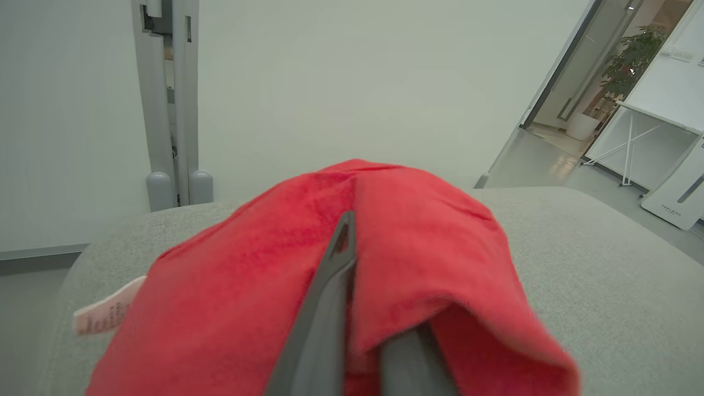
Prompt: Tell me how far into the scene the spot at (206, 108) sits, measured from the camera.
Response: 46.4 centimetres

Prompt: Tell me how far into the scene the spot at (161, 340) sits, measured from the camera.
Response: 7.9 centimetres

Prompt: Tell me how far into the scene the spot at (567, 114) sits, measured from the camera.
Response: 366.9 centimetres

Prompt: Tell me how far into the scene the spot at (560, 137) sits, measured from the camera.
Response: 359.2 centimetres

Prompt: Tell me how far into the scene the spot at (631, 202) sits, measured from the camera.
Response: 234.7 centimetres

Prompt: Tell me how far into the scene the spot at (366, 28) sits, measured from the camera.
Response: 50.0 centimetres

